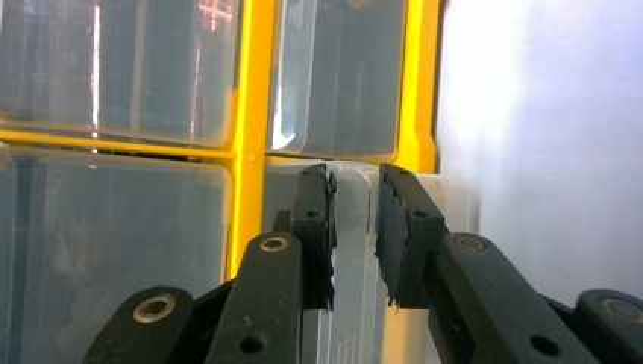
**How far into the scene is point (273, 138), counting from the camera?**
Around 139 mm

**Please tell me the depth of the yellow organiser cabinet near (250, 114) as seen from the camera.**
Around 134 mm

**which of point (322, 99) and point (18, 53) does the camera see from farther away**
Point (322, 99)

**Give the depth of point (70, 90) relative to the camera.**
Around 106 mm

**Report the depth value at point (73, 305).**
Around 89 mm

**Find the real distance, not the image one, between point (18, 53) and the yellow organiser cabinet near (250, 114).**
Around 73 mm

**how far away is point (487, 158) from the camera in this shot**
Around 166 mm

